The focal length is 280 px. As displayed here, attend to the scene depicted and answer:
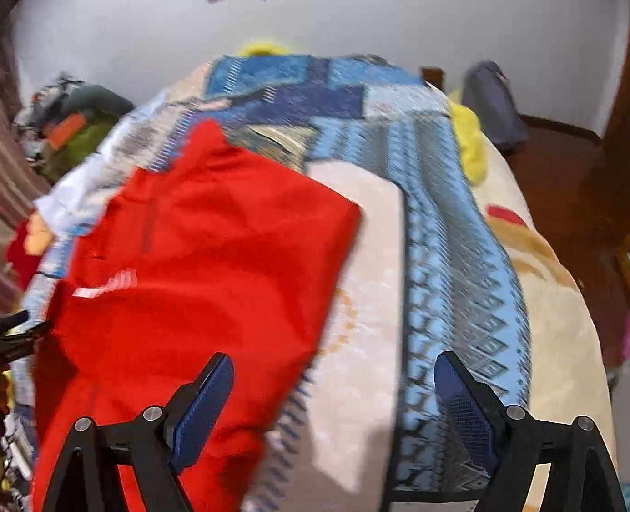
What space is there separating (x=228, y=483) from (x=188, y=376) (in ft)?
0.280

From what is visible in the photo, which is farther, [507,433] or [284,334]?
[284,334]

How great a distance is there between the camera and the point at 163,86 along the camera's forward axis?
122.5cm

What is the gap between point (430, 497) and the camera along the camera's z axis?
0.342ft

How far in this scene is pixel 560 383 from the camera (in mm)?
119

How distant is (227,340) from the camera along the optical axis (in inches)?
7.47

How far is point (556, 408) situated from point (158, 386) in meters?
0.292

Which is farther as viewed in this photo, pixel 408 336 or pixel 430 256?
pixel 430 256

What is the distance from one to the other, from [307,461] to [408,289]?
0.132m

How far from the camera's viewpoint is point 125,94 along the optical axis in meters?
1.213

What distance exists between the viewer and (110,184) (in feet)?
1.598

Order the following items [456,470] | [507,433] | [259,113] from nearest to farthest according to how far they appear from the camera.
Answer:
[507,433], [456,470], [259,113]

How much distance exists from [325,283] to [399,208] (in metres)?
0.085

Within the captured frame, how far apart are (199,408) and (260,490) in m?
0.102

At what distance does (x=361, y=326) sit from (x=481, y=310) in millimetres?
83

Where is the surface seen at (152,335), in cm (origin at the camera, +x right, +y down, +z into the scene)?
(-14.4, 6.6, 20.8)

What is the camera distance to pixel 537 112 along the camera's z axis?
1117 mm

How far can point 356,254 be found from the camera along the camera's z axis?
8.44 inches

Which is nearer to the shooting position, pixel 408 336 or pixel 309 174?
pixel 408 336

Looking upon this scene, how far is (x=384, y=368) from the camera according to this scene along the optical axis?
0.161 meters

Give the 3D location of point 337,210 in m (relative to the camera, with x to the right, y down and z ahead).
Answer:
(0.019, -0.038, 0.229)

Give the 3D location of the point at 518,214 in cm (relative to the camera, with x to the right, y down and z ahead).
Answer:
(27.4, -6.3, 30.3)

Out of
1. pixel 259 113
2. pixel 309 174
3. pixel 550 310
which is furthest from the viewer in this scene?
pixel 259 113
